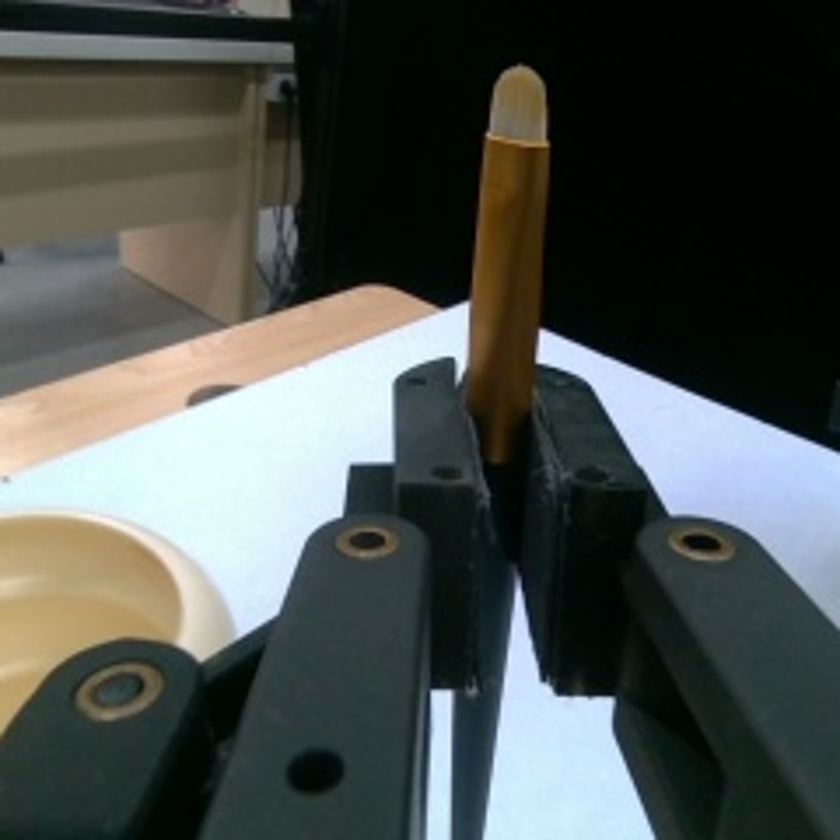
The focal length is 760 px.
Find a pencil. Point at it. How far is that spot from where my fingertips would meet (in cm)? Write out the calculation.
Where the fingertips would meet: at (478, 463), depth ~ 11.2 cm
Pencil: at (516, 148), depth ~ 8.7 cm
Ahead = object depth - fingertip depth = 8.7 - 11.2 = -2.5 cm
Right of the fingertips ~ 0.2 cm
Down from the fingertips ~ -3.7 cm
Distance = sqrt(ahead**2 + right**2 + down**2) = sqrt((-2.5)**2 + 0.2**2 + (-3.7)**2) = 4.5 cm
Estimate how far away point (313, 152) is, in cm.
146.4
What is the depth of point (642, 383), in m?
0.539
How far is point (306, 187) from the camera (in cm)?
150.6
